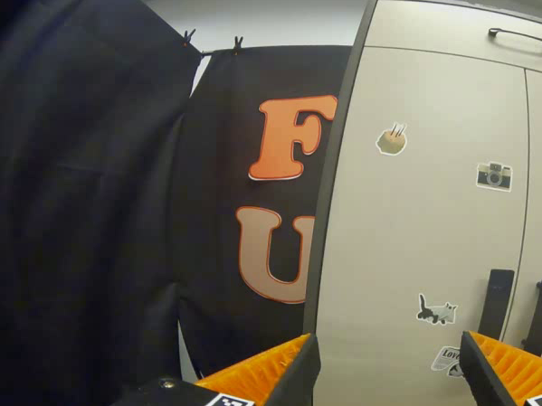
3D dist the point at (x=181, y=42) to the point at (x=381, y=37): 84.5 cm
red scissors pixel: Not found
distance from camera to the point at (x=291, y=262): 89.0 cm
